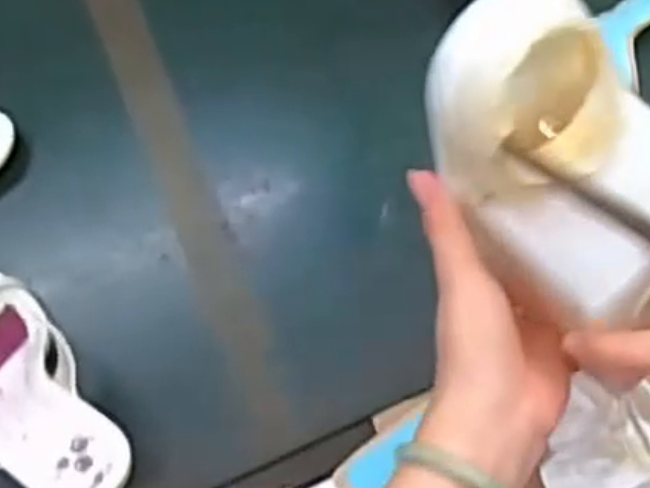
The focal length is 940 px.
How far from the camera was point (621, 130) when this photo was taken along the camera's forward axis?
40.5cm

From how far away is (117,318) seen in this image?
74.0 centimetres

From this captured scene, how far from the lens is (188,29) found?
844 millimetres

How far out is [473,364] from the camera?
1.350 ft

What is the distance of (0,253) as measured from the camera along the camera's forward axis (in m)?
0.77

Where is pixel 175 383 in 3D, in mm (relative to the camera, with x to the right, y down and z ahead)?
(-99, 98, 714)

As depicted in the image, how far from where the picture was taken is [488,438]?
40.3 centimetres

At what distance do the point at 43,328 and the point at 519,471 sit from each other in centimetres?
40.9

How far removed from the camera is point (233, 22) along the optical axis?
0.85m

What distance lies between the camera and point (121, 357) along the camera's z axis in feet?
2.40

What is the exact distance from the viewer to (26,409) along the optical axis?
0.67 m

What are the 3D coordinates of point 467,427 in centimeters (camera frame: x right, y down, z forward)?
(6.2, 7.9, 40.4)

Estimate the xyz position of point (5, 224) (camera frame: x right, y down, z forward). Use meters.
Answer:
(-0.227, -0.016, 0.784)
